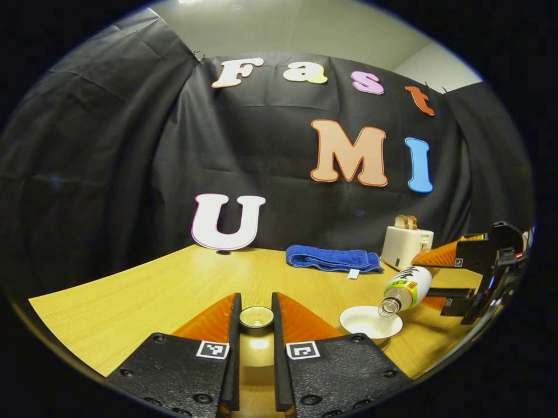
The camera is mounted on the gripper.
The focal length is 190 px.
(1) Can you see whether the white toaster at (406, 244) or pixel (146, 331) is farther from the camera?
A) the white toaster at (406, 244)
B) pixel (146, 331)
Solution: A)
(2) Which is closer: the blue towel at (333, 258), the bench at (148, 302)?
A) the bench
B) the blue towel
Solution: A)
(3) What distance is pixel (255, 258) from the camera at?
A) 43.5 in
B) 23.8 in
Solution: B)
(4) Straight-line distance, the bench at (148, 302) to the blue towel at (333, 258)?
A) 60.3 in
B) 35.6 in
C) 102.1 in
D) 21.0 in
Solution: D)
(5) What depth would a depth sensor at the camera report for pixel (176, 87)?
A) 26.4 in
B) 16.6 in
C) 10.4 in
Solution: A)
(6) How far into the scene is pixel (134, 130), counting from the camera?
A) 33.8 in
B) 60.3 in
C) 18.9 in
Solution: C)
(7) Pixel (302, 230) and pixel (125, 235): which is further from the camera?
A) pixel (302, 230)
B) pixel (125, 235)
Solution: A)
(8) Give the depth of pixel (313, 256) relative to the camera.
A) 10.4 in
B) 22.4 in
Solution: B)
